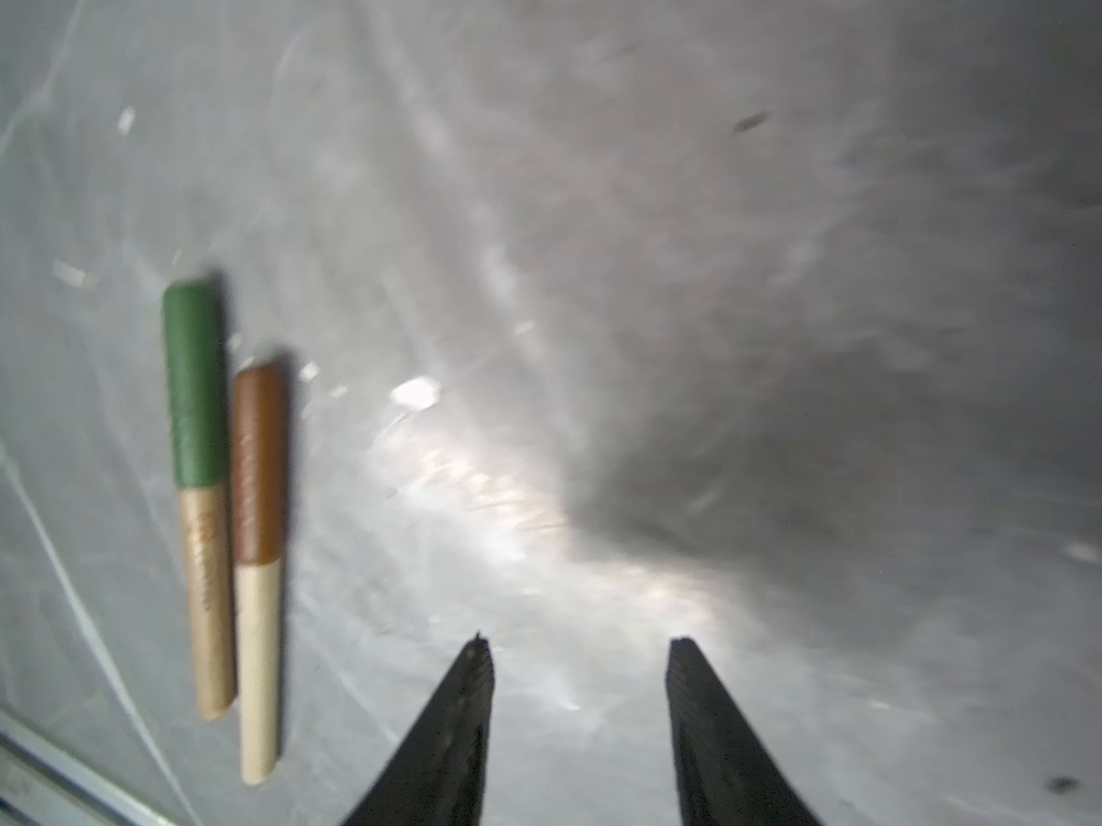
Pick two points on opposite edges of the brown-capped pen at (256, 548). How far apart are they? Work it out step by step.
Physical size ≈ 13.7 cm
Edge pixels: (254, 784), (259, 365)
Size in the image = √((259 - 254)² + (784 - 365)²) = 419 px
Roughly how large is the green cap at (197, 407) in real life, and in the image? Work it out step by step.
Physical size ≈ 5.8 cm
Edge pixels: (188, 283), (204, 486)
Size in the image = √((204 - 188)² + (486 - 283)²) = 204 px
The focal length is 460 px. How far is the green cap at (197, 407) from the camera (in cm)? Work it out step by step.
Depth = focal length · physical size / size in the image = 460 · 5.8 / 204 = 13.1 cm
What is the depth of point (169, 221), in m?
0.144
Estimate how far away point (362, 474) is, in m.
0.145
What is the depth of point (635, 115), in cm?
11.7
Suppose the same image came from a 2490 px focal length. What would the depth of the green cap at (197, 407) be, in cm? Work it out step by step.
Depth = focal length · physical size / size in the image = 2490 · 5.8 / 204 = 70.8 cm
